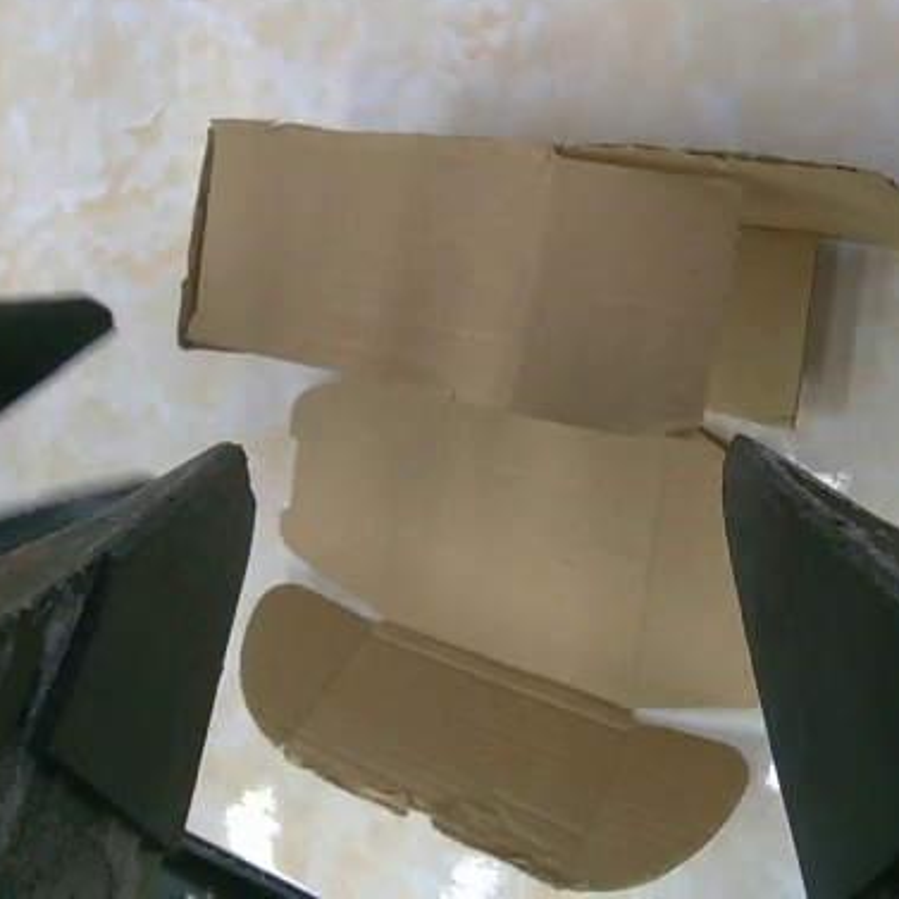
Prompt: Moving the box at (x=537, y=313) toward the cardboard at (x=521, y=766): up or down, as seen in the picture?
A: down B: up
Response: A

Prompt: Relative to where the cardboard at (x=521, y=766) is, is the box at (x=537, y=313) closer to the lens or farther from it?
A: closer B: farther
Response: A

